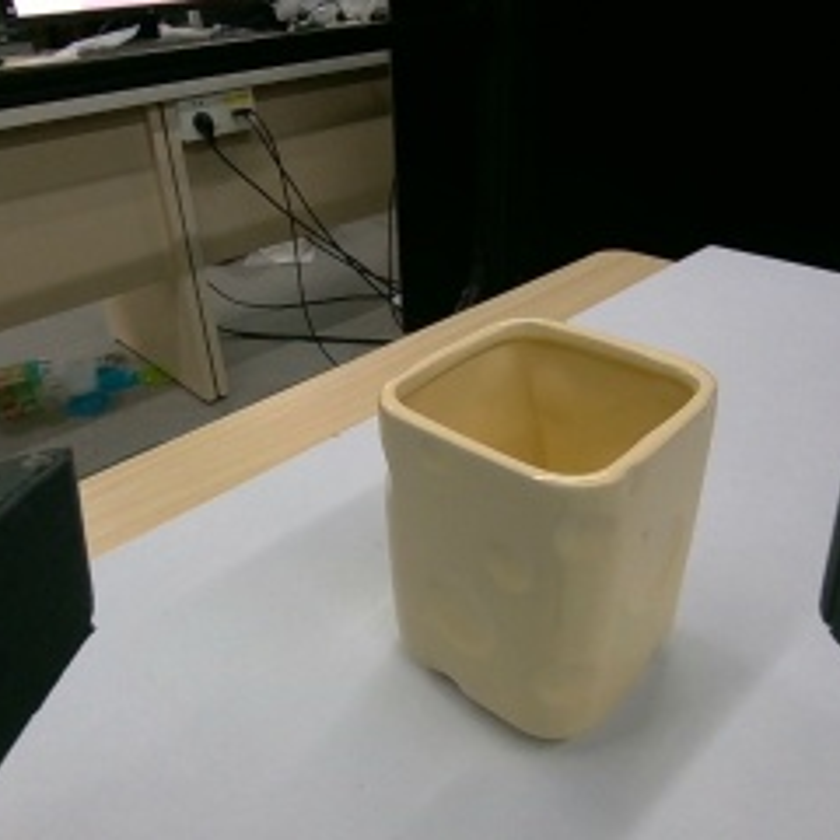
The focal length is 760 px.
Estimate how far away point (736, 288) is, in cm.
54.8
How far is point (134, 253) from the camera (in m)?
1.517
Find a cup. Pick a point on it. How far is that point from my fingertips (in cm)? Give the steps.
Where the fingertips would meet: at (464, 463), depth: about 11.2 cm
Cup: at (544, 516), depth: about 19.1 cm
Ahead = object depth - fingertip depth = 19.1 - 11.2 = 7.9 cm
Right of the fingertips: about 2.8 cm
Down from the fingertips: about 1.8 cm
Total distance = sqrt(ahead^2 + right^2 + down^2) = sqrt(7.9^2 + 2.8^2 + 1.8^2) = 8.6 cm
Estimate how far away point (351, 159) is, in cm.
170.7
